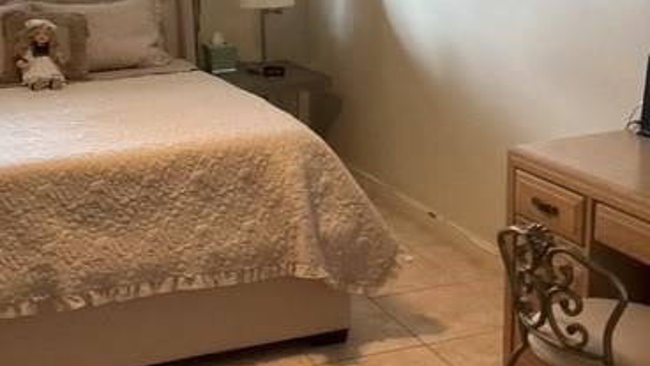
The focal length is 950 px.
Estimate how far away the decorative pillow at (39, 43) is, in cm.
454.0
